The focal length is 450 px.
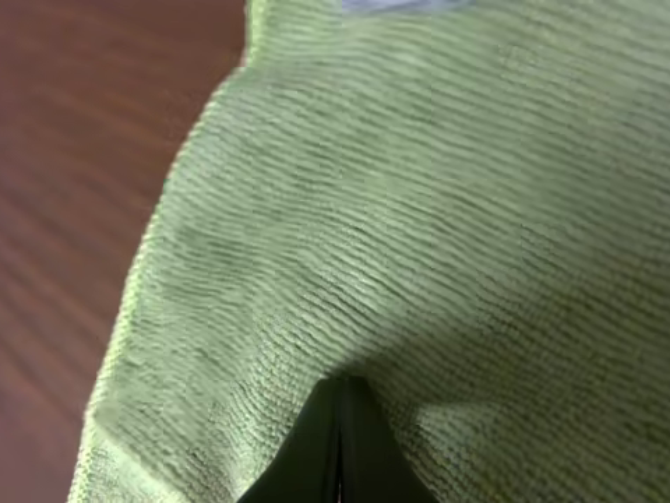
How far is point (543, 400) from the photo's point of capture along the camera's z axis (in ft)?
0.276

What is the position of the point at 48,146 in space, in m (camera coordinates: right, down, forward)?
(-0.090, -0.033, 0.142)

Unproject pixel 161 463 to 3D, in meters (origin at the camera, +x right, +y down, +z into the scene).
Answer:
(-0.045, 0.055, 0.118)

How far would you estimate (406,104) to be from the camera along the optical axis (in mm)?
94

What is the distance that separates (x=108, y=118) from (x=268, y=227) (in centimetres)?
6.4

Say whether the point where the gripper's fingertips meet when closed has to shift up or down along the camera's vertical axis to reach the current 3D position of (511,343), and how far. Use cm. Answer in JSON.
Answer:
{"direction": "up", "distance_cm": 1.7}

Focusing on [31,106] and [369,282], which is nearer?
[369,282]

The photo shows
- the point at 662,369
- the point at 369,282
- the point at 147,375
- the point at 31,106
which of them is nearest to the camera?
the point at 662,369

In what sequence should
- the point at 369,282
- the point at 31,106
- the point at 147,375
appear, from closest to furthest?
1. the point at 369,282
2. the point at 147,375
3. the point at 31,106

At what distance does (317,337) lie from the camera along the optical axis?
101mm

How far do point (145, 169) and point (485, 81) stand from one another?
0.090m

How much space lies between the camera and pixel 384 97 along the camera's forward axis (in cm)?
9.6

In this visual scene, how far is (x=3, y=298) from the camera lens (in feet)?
0.500

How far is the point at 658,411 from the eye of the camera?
0.251ft

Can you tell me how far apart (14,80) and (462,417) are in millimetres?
169

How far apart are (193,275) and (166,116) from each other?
4.4 cm

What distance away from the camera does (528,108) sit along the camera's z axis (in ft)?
0.279

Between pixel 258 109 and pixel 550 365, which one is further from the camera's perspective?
pixel 258 109

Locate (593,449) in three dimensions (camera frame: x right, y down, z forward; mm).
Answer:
(47, 36, 81)

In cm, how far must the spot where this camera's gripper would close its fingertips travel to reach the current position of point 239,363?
2.9

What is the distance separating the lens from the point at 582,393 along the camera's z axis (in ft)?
0.267

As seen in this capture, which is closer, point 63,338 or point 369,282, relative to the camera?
point 369,282

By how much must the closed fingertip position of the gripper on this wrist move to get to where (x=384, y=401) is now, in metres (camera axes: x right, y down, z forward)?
(0.010, -0.003, 0.001)

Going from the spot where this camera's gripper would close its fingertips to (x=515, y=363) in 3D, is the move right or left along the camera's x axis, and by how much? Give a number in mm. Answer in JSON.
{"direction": "right", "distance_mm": 34}

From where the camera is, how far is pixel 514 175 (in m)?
0.086

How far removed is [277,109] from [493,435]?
8.4cm

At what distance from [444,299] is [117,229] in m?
0.094
